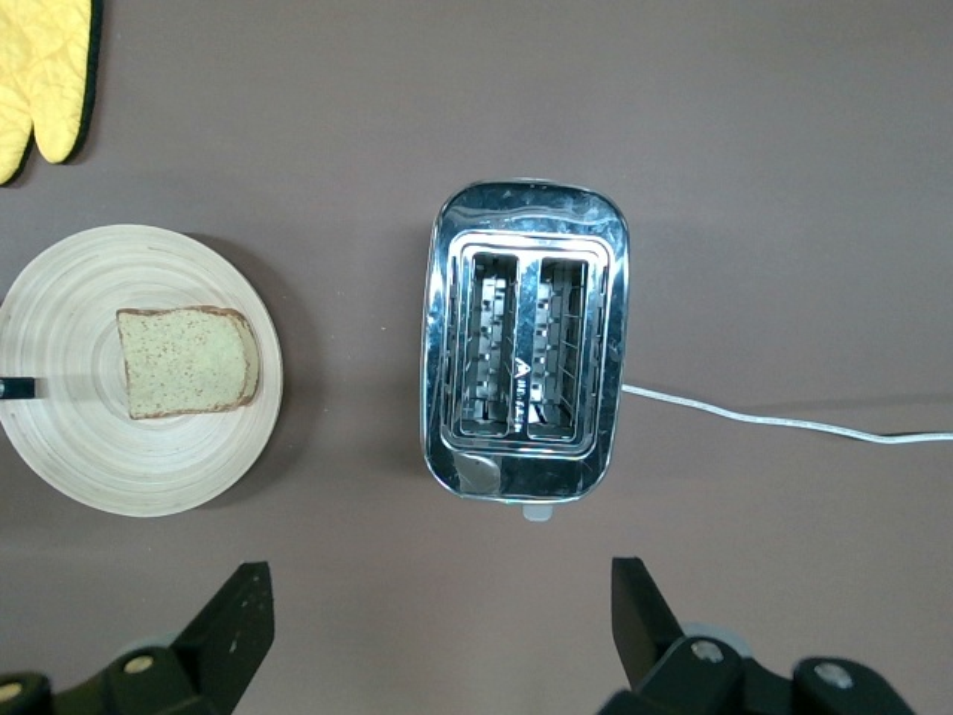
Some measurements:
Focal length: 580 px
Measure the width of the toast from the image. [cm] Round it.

14 centimetres.

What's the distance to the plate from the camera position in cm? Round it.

61 centimetres.

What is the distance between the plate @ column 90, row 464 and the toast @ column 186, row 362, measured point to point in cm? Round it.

16 centimetres.

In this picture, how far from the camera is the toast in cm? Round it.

60 centimetres.

